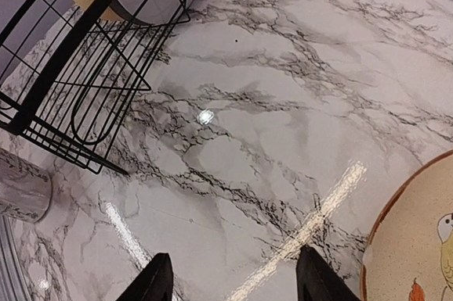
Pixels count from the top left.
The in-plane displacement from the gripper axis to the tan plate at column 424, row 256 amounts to 15 centimetres right and 7 centimetres down.
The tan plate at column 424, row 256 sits 17 centimetres from the gripper's fingertips.
